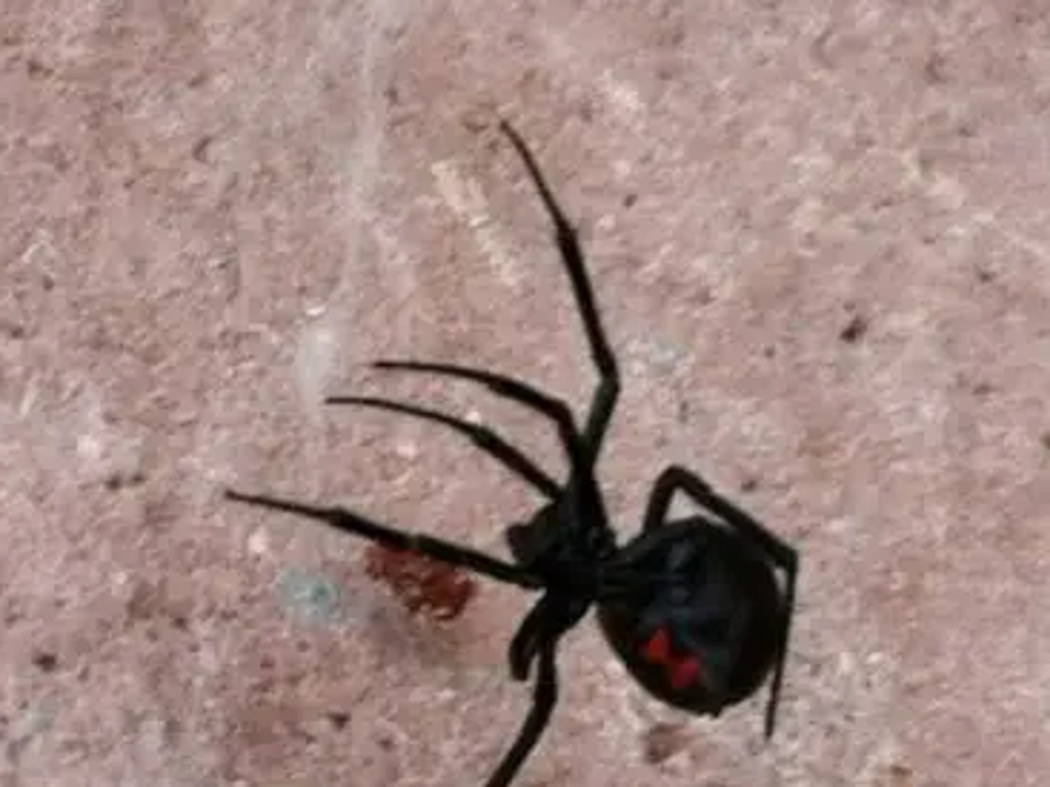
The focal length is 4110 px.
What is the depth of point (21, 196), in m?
0.253
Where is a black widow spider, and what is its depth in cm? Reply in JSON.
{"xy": [585, 568], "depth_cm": 24.8}
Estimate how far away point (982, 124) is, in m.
0.276
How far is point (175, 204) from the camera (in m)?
0.256
